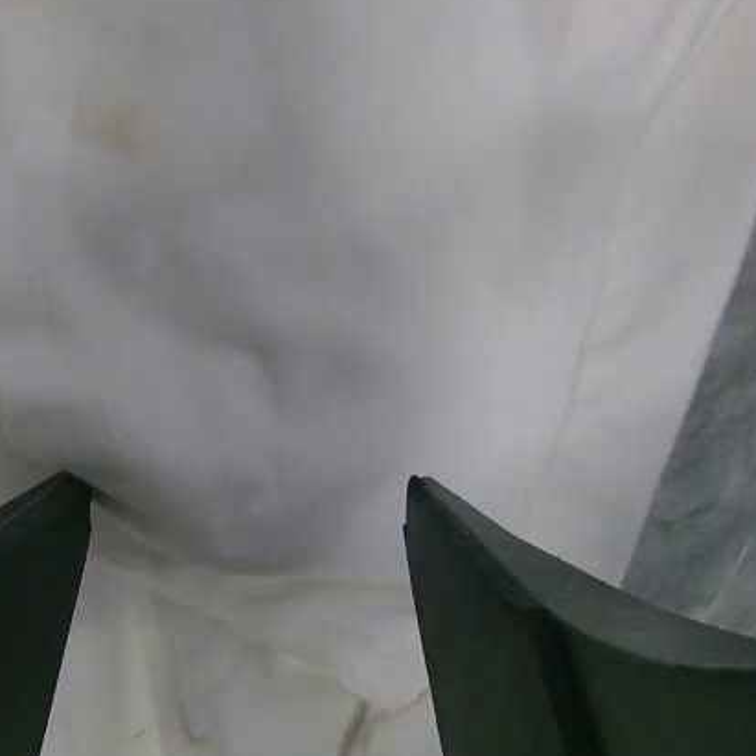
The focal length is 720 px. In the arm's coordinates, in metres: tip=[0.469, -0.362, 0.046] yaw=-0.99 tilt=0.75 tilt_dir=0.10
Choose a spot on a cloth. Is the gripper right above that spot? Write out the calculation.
Cloth: at (291, 234)
Where the gripper would land: (224, 469)
Offset right in the picture ≈ 0.019 m
Offset up in the picture ≈ 0.052 m
Picture right, in the arm's axes = (cos(yaw), sin(yaw)) = (cos(-0.99), sin(-0.99)) = (0.549, -0.836)
Picture up, in the arm's axes = (-sin(yaw), cos(yaw)) = (0.836, 0.549)
Move = offset right × picture right + offset up × picture up = 0.019 × (0.549, -0.836) + 0.052 × (0.836, 0.549) = (0.054, 0.013) m
Target = tip + move = (0.469, -0.362) + (0.054, 0.013) = (0.523, -0.349) m
Distance to move = √(0.054² + 0.013²) = 0.056 m
Lined up (within 0.02 m)? 0.056 ≥ 0.02, so no
